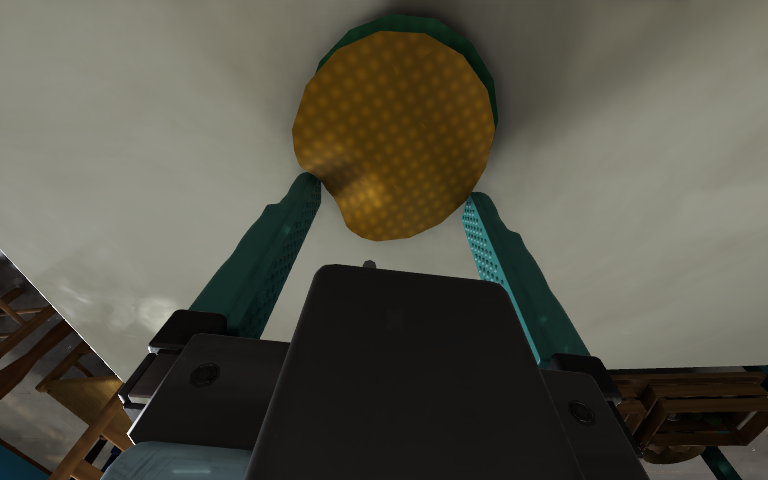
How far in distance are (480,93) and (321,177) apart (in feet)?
0.26

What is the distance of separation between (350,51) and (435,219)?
83mm

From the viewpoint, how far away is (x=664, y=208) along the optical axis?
189mm

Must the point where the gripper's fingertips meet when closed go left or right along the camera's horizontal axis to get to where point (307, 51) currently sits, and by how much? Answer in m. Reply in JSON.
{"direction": "left", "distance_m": 0.041}

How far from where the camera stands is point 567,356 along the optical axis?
7.9 cm

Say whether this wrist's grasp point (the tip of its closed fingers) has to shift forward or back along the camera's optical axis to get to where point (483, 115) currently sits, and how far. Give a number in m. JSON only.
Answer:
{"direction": "back", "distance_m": 0.028}

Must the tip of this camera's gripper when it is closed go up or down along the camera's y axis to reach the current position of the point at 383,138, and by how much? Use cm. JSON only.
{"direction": "up", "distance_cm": 2.1}

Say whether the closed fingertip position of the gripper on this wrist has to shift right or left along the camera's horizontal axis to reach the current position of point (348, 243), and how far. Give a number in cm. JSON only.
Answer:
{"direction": "left", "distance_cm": 2.8}

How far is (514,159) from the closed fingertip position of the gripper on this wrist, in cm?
7.1

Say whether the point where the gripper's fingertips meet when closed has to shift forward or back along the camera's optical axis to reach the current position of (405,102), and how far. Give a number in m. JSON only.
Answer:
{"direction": "back", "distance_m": 0.035}

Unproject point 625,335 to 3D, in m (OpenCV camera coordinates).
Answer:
(0.188, 0.074, 0.249)

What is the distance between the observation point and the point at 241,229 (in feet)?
0.69

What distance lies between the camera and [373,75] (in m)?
0.13

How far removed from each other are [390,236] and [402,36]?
3.33 inches

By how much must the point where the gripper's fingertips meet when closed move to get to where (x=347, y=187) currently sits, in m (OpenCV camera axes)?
(-0.022, -0.003, -0.015)

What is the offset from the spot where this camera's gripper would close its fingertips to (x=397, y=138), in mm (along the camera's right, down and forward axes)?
(1, -21, -30)

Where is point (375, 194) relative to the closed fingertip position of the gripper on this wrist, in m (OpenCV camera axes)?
(-0.009, 0.002, -0.020)

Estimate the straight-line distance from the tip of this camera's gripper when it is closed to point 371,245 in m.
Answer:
0.05

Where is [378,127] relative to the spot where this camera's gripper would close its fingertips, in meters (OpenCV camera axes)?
(-0.007, -0.025, -0.033)

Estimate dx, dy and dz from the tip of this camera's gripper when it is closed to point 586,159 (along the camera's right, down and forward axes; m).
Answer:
(0.106, -0.022, 0.007)
